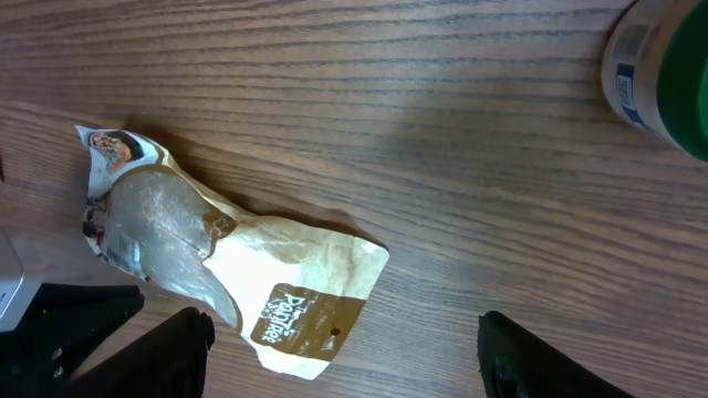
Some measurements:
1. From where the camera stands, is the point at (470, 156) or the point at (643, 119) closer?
The point at (643, 119).
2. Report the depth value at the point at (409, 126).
20.5 centimeters.
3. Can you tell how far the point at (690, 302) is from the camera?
19.6 centimeters.
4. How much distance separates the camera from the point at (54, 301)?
22.7 centimeters.
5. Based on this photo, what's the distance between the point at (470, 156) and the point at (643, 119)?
8.1 centimeters.
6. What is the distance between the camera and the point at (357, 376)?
29.3 centimeters.
